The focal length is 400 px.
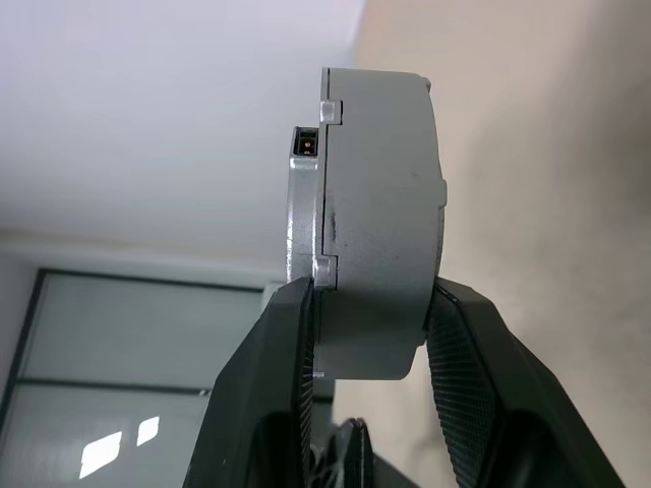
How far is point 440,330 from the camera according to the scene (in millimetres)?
83

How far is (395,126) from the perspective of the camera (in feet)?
0.315

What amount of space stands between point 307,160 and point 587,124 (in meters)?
0.132

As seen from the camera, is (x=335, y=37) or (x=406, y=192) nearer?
(x=406, y=192)

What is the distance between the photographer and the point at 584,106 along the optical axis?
164mm

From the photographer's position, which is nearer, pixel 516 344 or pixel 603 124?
pixel 516 344

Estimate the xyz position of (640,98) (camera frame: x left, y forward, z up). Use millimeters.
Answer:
(-111, 138, 51)

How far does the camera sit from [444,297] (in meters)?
0.082

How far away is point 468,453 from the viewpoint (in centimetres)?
7.0

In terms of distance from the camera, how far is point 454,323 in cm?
7.5

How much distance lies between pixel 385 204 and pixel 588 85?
5.24 inches

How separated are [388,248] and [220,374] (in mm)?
43

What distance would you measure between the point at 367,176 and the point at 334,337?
0.037 meters

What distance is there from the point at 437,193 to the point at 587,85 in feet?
0.407

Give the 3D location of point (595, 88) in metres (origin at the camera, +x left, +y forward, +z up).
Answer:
(-0.110, 0.159, 0.062)

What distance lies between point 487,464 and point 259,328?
44 mm

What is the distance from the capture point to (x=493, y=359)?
0.066 meters

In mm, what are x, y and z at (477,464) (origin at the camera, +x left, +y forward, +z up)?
(-26, 66, -37)

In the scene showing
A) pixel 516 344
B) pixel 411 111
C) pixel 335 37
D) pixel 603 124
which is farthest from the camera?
pixel 335 37

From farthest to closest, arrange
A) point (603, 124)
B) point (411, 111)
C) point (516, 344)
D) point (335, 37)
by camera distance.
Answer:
point (335, 37)
point (603, 124)
point (411, 111)
point (516, 344)

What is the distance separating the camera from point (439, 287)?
8.7cm

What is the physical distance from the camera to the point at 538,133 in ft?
0.631

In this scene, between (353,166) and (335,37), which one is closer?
(353,166)
